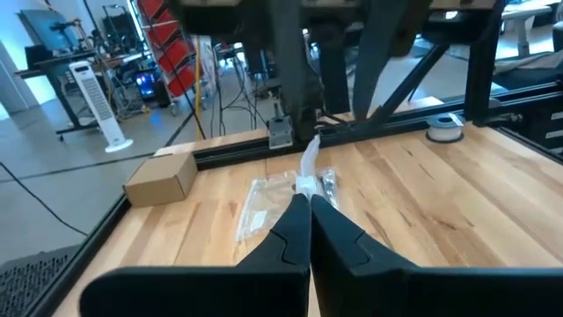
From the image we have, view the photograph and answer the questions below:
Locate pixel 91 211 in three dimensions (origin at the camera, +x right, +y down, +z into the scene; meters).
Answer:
(-1.368, 0.358, 2.015)

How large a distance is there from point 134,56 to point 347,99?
3.643 m

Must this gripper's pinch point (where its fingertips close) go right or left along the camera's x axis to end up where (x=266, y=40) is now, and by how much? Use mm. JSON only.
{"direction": "left", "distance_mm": 20}

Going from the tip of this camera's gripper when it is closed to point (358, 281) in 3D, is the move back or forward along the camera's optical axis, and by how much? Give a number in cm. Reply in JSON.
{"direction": "back", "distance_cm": 5.5}

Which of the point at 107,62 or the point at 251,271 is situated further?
the point at 107,62

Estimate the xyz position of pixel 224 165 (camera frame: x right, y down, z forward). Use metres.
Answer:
(-0.129, 0.010, 0.622)

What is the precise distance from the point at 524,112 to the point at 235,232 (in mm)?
630

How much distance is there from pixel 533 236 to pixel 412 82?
0.342 meters

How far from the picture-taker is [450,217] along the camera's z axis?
1.225 feet

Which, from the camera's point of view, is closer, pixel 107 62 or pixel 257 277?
pixel 257 277

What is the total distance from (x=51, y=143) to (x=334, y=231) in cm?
481.7

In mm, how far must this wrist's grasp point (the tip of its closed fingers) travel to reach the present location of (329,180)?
374

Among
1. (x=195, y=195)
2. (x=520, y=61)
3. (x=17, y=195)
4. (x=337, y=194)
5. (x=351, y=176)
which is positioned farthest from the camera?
(x=17, y=195)

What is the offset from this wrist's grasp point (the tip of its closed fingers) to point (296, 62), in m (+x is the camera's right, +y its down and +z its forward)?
(-0.005, -0.061, 0.013)

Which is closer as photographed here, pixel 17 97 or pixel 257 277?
pixel 257 277

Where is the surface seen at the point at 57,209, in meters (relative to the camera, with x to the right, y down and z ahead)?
(-1.723, 0.362, 2.149)

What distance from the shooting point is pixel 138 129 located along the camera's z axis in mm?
3592

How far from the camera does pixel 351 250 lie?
6.5 centimetres

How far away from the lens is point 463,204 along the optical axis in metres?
0.389

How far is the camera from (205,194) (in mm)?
538

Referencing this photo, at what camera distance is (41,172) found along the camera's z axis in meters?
2.888

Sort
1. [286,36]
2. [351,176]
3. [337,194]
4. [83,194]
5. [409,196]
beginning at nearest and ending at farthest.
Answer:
[286,36]
[409,196]
[337,194]
[351,176]
[83,194]

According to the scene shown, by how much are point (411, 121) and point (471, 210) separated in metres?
0.271

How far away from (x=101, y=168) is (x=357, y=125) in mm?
2808

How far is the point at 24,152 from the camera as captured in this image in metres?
3.577

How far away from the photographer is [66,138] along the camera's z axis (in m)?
3.807

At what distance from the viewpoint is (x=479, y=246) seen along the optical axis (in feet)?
1.064
